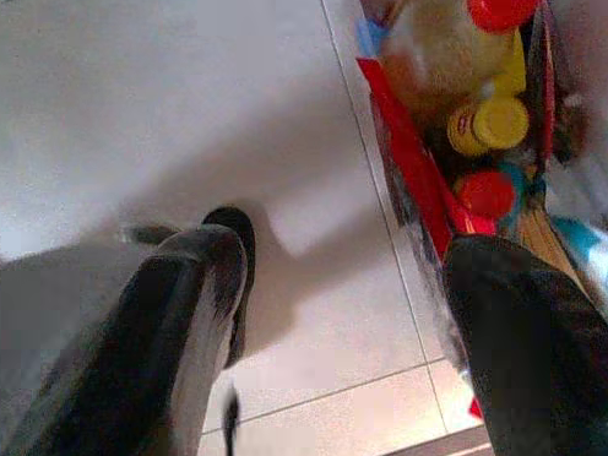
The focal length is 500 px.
Tell me how far into the scene the floor @ column 107, row 76 sits, measured from the camera. 24.4 in
How far off is the point at column 262, row 20 from whoever took this picture? 24.2 in
